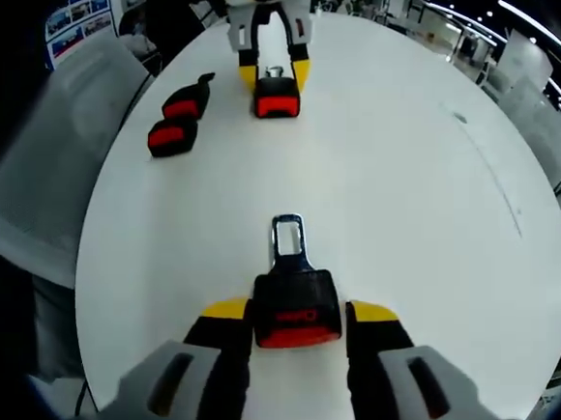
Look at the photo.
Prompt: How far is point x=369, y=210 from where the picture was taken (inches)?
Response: 6.2 inches

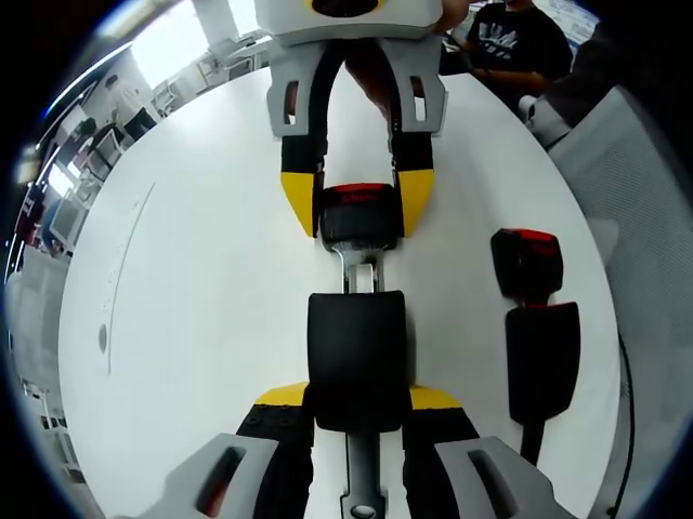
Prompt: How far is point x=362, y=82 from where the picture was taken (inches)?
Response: 4.4 inches

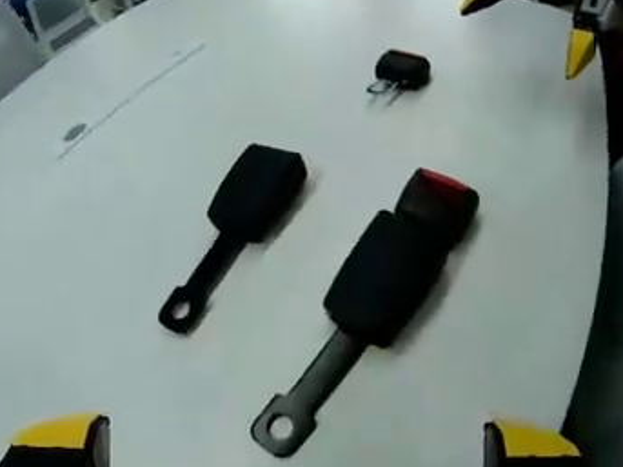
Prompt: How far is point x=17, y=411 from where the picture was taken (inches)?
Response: 8.2 inches

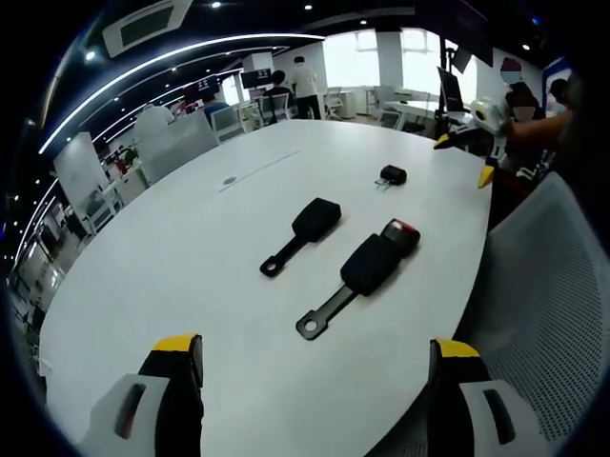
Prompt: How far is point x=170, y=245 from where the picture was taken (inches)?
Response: 14.1 inches

